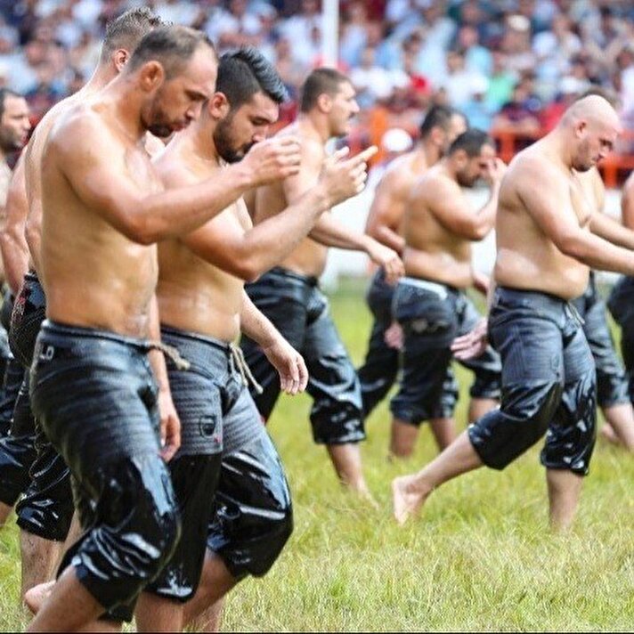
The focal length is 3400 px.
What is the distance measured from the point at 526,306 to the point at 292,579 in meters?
2.73

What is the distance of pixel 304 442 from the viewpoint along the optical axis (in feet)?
74.8

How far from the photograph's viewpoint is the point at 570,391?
15930 millimetres

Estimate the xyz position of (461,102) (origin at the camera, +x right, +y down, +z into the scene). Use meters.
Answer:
(1.74, -2.57, 40.72)

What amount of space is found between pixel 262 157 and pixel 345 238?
8030 mm

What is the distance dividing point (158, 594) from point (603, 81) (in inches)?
1212

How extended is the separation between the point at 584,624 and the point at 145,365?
7.36 feet

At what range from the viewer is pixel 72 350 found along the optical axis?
1013cm

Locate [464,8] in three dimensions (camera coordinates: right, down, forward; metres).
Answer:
(1.92, -4.02, 44.22)

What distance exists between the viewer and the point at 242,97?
11.2m

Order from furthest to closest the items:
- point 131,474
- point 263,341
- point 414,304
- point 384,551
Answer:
point 414,304, point 384,551, point 263,341, point 131,474

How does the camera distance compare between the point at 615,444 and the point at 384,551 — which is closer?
the point at 384,551

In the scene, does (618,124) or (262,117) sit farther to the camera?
(618,124)

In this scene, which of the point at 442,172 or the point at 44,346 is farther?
the point at 442,172

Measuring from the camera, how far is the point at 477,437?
1598 centimetres

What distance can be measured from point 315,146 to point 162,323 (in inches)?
307

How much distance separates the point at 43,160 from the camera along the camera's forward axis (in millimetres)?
10195

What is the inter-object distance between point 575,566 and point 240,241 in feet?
12.7

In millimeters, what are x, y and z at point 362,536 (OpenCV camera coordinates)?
(213, 1018, 15742)

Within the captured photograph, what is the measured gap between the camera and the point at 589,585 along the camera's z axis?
1327 centimetres

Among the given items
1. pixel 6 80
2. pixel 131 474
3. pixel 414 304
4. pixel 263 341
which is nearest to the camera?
pixel 131 474

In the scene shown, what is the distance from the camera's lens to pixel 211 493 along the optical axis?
10914mm

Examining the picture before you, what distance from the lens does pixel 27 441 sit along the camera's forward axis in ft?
47.1
